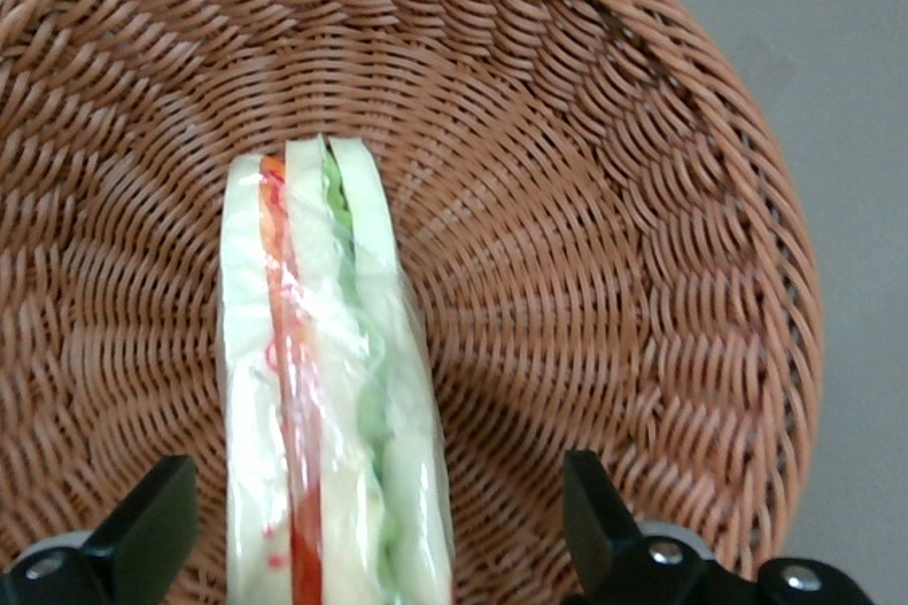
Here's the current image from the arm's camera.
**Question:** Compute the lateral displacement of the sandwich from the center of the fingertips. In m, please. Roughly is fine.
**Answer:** Should be 0.01m to the left.

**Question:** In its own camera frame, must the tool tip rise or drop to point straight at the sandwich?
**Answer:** Up, in the camera frame.

